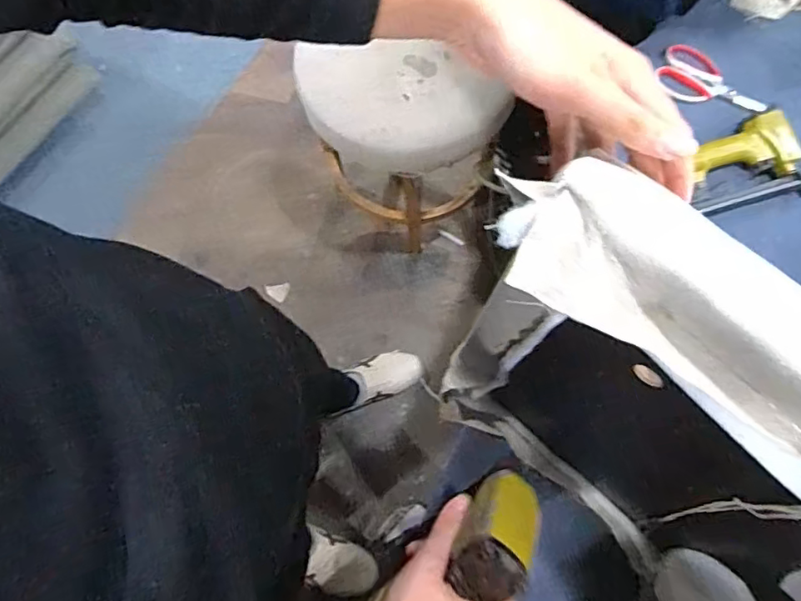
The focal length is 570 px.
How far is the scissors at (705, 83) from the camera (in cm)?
88.0
